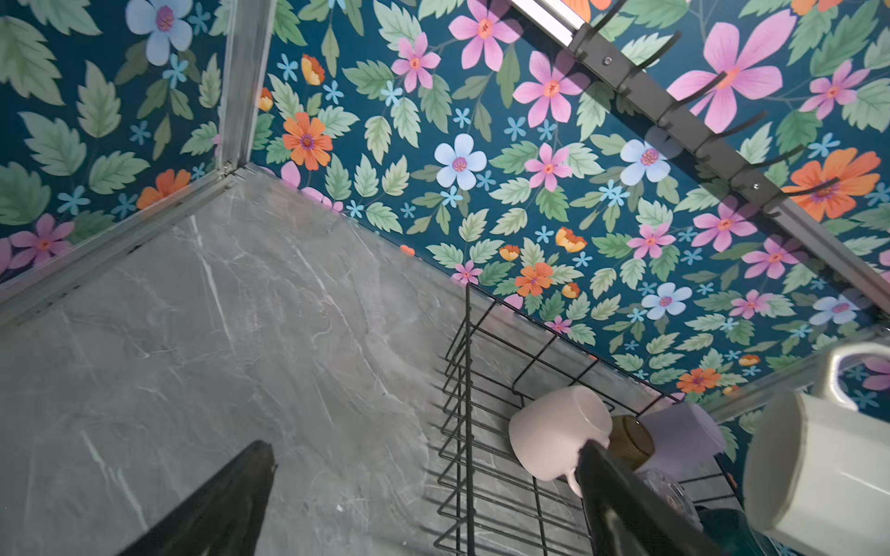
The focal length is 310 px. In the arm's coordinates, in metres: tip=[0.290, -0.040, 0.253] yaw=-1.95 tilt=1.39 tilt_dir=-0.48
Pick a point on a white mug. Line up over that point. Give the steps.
White mug: at (567, 418)
Spot straight below the gripper: below the image
Gap right in the image ≈ 0.251 m
Gap up in the image ≈ 0.140 m
Image right, in the arm's axes = (cos(yaw), sin(yaw)) = (cos(-1.95), sin(-1.95)) = (-0.370, -0.929)
Image up, in the arm's axes = (-sin(yaw), cos(yaw)) = (0.929, -0.370)
Move = gap right * image right + gap up * image up = 0.251 * (-0.370, -0.929) + 0.140 * (0.929, -0.370) = (0.037, -0.285) m
Target = tip + move = (0.290, -0.040) + (0.037, -0.285) = (0.327, -0.325) m
Distance to move = sqrt(0.037^2 + (-0.285)^2) = 0.287 m
Lined up before moving (within 0.02 m)? 0.287 >= 0.02, so no
